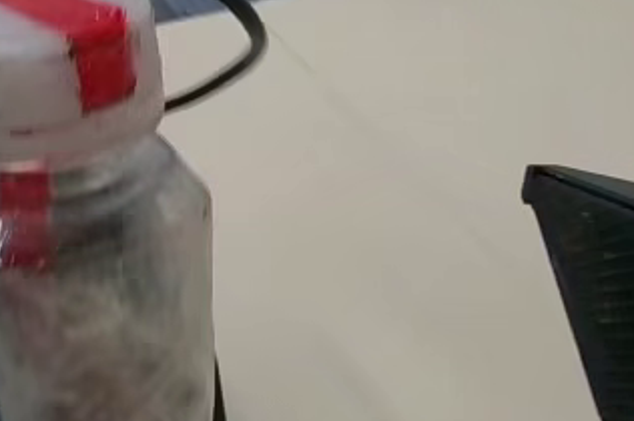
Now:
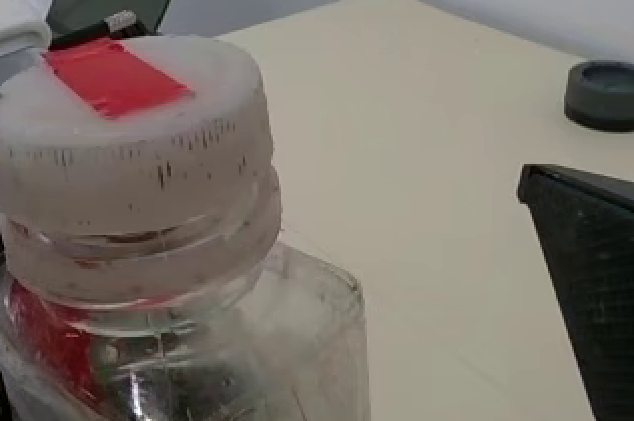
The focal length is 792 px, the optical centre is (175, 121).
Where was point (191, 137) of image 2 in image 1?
moved
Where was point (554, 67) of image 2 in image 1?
out of view
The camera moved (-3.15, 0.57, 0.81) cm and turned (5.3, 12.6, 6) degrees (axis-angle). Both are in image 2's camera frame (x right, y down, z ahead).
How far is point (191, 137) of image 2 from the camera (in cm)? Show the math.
Match in image 1: it moved, so can't triangulate
Depth by eye ~ 8.9 cm
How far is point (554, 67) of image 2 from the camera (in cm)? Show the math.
Match in image 1: out of view, so can't triangulate
Depth by eye ~ 70.8 cm
